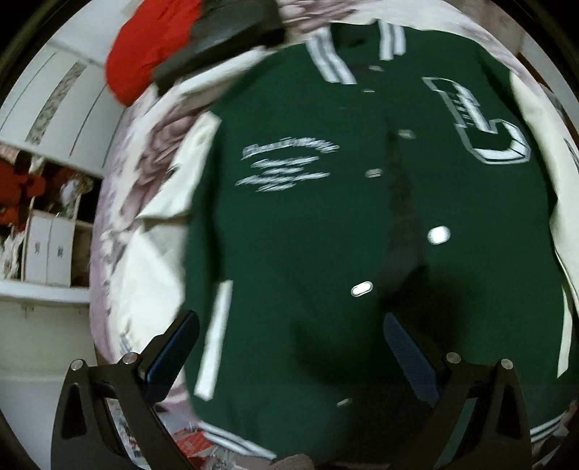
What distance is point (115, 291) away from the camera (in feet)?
1.295

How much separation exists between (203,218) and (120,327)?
400 mm

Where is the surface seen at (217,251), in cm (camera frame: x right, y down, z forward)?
(-8.9, 0.9, 25.2)

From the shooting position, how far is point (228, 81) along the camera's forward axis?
11.07 inches

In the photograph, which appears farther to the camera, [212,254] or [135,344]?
[135,344]

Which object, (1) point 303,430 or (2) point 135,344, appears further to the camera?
(2) point 135,344

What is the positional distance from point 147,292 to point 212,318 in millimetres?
182

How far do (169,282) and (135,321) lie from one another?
17.3 centimetres

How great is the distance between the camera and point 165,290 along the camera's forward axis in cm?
30.3

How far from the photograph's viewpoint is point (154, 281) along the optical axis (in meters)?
0.318

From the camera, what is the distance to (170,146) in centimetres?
33.9

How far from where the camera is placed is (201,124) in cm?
30.6

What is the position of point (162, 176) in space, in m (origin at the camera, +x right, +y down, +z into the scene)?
(-0.235, -0.122, 0.336)

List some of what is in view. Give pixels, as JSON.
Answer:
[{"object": "floral bedspread", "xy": [145, 152]}]

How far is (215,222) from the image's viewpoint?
0.259 m

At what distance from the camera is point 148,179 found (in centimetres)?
35.5

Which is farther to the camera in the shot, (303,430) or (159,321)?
(159,321)

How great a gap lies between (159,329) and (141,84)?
94.6cm
